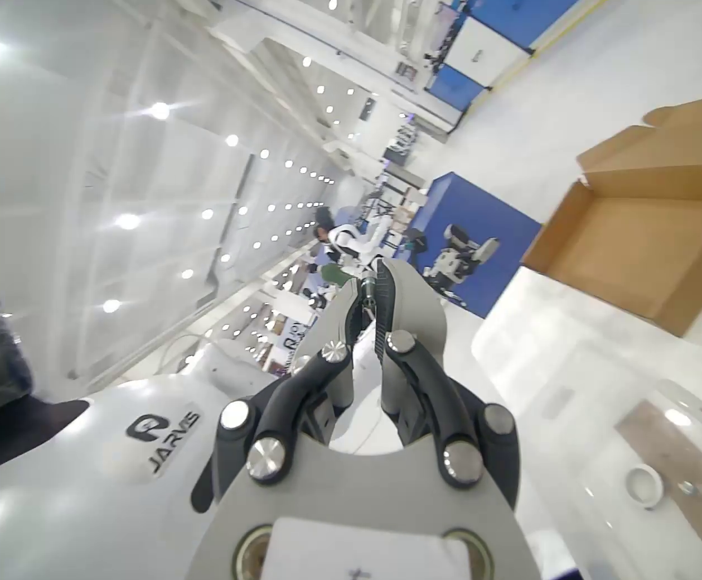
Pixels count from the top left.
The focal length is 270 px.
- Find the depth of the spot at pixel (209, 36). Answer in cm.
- 279.2cm
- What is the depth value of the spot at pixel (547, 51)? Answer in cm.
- 294.8cm
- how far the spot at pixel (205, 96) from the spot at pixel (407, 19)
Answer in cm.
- 360.1cm
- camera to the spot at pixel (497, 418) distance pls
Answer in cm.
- 6.9cm
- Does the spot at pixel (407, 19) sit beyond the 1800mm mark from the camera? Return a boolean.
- True
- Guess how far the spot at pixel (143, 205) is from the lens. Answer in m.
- 3.231m
